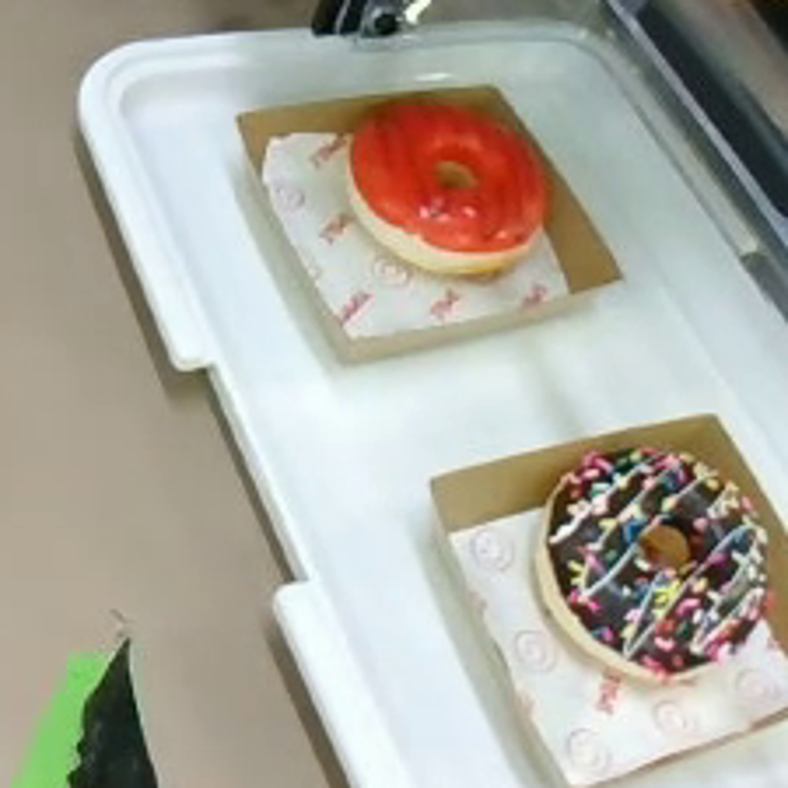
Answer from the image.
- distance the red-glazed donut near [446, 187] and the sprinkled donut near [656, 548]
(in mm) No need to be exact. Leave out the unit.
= 193
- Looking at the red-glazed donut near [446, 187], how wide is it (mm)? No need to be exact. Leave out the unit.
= 89
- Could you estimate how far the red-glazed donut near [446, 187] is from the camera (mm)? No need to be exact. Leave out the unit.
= 569
